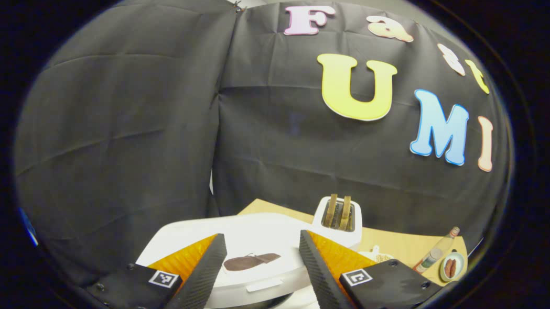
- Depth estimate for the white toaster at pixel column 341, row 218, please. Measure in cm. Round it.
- Its depth is about 42 centimeters.
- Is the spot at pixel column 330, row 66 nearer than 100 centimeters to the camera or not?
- Yes.
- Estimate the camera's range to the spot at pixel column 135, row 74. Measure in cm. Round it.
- About 44 centimeters.
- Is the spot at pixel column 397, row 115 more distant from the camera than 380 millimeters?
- Yes.
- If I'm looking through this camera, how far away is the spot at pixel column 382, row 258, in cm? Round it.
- It's roughly 40 centimeters from the lens.
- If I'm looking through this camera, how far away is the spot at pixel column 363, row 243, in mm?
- Estimated at 516 millimeters.
